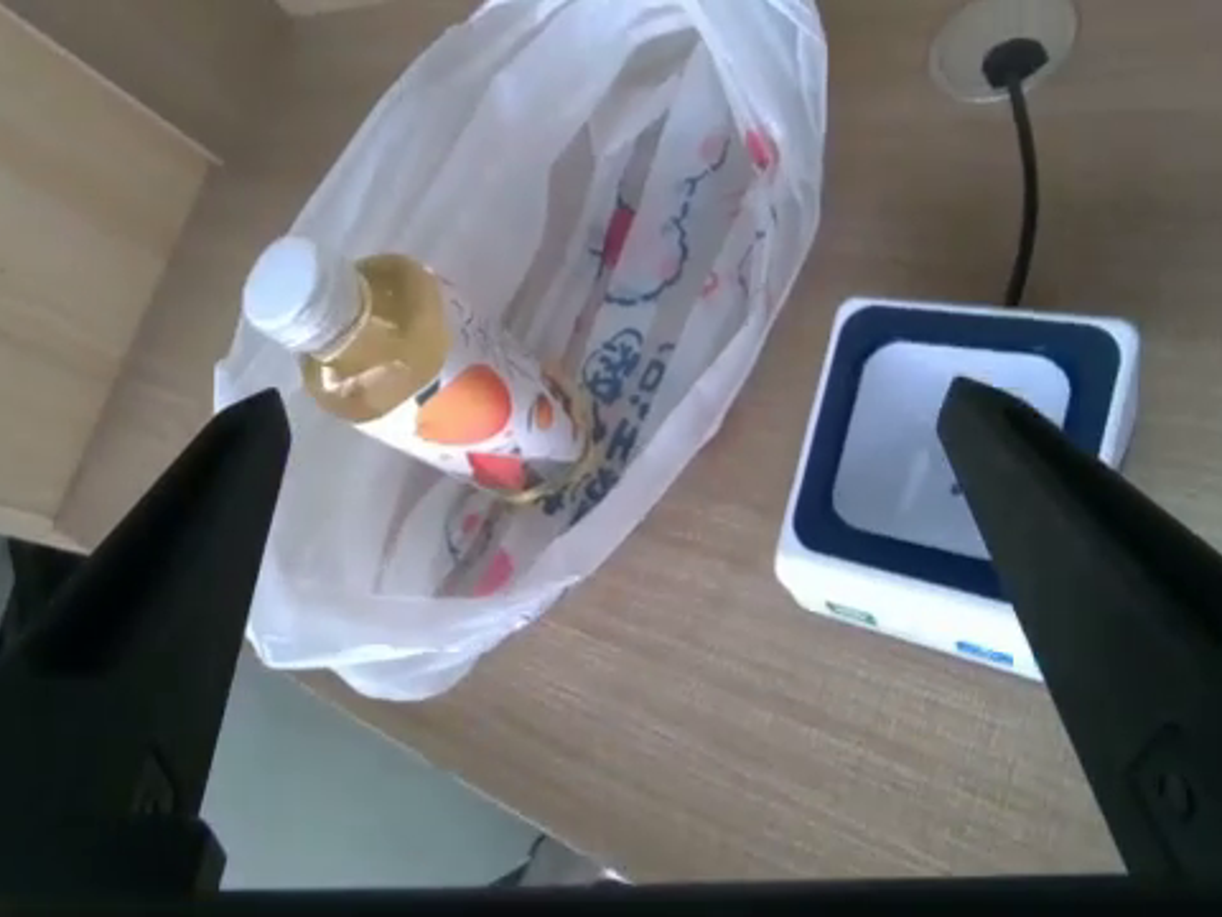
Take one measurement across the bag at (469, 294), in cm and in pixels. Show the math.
Physical span ≈ 20.3 cm
Opposite edges: (307, 205), (713, 429)
Apparent span = √((713 − 307)² + (429 − 205)²) = 464 px
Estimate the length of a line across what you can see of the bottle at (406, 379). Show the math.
Physical span ≈ 6.5 cm
Opposite edges: (365, 432), (467, 305)
Apparent span = √((467 − 365)² + (432 − 305)²) = 163 px
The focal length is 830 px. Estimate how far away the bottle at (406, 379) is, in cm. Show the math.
Distance = focal length × physical span / apparent span = 830 × 6.5 / 163 = 33.1 cm
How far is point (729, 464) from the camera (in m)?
0.376
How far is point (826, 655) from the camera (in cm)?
32.7
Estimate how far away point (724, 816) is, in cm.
32.8
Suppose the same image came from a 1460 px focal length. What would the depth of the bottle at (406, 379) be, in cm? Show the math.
Distance = focal length × physical span / apparent span = 1460 × 6.5 / 163 = 58.2 cm
